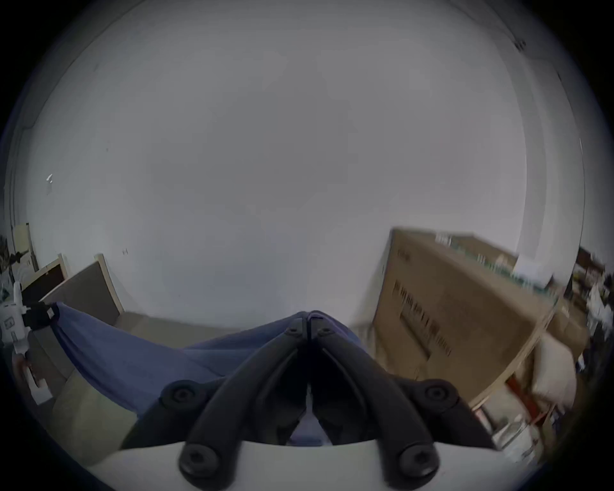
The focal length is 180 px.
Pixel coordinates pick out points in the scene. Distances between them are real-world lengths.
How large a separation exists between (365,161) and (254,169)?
1.263 feet

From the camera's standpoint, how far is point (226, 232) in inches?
24.73

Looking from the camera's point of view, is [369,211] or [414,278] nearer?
[414,278]

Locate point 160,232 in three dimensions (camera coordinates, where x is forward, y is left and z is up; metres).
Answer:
(0.602, 0.617, 0.054)

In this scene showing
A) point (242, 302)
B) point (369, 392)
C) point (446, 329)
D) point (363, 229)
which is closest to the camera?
point (369, 392)

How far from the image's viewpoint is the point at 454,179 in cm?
59.7

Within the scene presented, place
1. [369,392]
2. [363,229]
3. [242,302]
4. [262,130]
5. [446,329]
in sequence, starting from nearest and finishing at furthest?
[369,392], [446,329], [262,130], [363,229], [242,302]

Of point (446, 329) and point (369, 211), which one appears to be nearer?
point (446, 329)

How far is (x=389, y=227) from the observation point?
66.7 centimetres

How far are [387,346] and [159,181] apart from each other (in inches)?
45.61

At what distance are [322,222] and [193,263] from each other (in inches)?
21.64

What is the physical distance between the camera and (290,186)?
594mm

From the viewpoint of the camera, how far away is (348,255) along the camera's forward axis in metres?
0.695

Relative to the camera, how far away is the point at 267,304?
0.738 m

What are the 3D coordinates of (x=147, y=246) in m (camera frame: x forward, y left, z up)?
(0.614, 0.723, -0.004)

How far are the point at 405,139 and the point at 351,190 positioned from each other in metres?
0.306

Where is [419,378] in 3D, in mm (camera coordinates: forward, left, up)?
(402, -356, -423)

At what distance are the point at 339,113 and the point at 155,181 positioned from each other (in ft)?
2.466

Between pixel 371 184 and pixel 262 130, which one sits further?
pixel 371 184

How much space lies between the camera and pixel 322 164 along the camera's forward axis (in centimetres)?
57.6

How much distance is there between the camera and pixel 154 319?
0.715 meters

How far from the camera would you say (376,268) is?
2.374ft

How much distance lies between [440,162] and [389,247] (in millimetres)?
437
